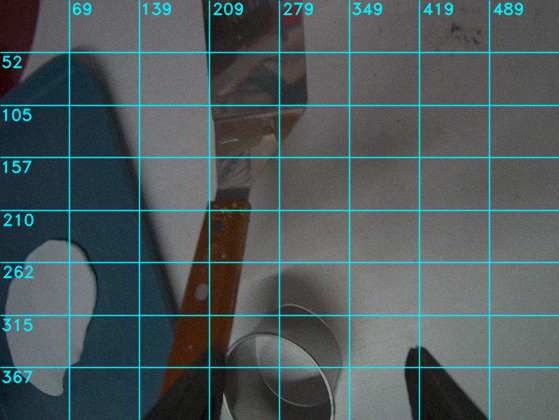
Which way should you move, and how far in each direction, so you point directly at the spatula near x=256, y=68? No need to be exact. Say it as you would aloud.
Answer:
forty millimetres to the left, eighty-two millimetres up
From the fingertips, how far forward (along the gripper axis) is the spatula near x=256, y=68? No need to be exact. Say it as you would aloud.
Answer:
one hundred thirty-five millimetres
